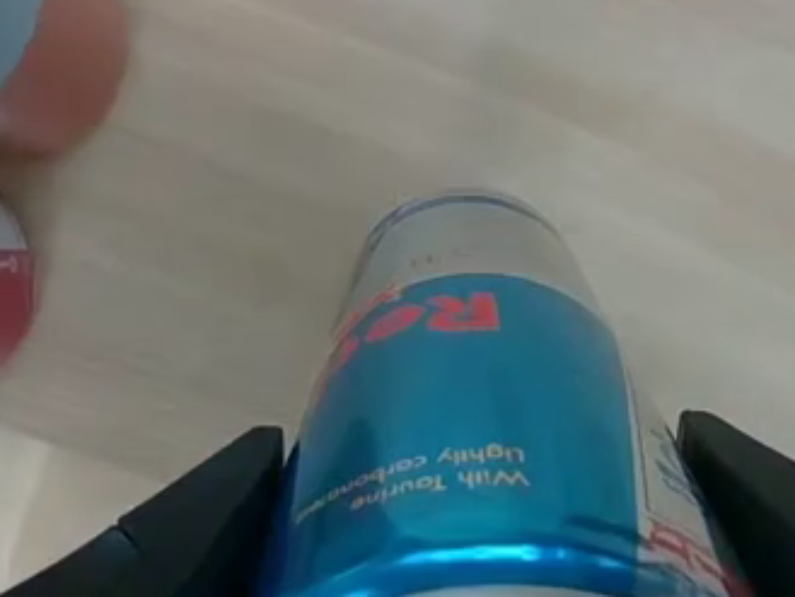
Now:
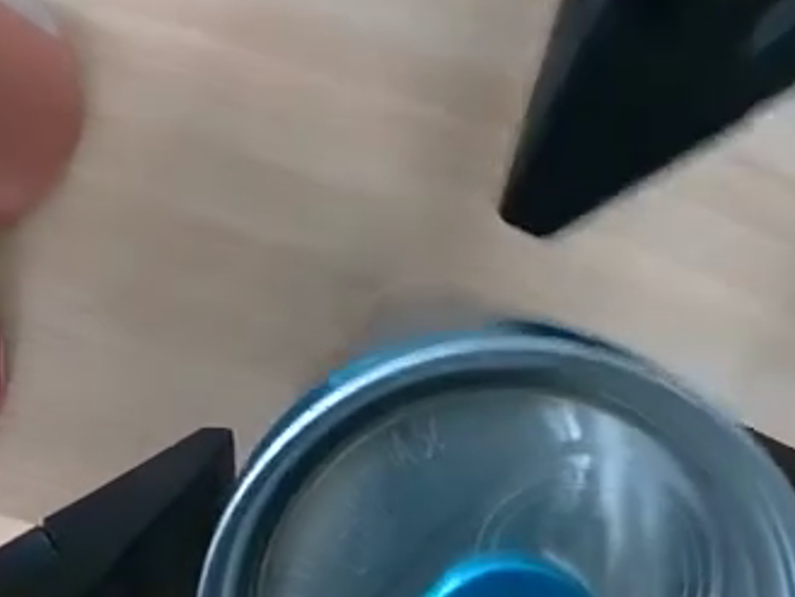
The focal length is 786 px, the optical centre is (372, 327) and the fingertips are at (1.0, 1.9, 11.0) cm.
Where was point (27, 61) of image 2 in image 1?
[86, 5]
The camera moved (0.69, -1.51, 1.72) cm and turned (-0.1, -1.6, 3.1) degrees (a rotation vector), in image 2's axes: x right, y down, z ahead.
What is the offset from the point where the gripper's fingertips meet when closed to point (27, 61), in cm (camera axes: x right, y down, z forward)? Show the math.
In image 1: (86, 5)
Lens distortion: small
Corrected for the turn = (86, 5) rotated by (0.1, 1.6, -3.1) degrees = (94, 22)
Disparity in x = 94 - 27 = 67 px
Pixels from centre = 94 - 372 = -278 px
Depth = (focal length * move right - pixels from centre * move ahead) / disparity = (786 * 0.69 - (-278) * 1.72) / 67 = (542.34 - (-478.16)) / 67 = 1020.5 / 67 = 15.2 cm
Right of the camera = (x - centre x) * depth / focal length = (27 - 372) * 15.2 / 786 = -6.7 cm
Down from the camera = (y - centre y) * depth / focal length = (61 - 327) * 15.2 / 786 = -5.1 cm
Offset = (right, down, depth) - fingertips = (-6.7, -5.1, 15.2) - (1.0, 1.9, 11.0) = (-7.7, -7.0, 4.2) cm
If I closed now, would that point be between the fingertips? no
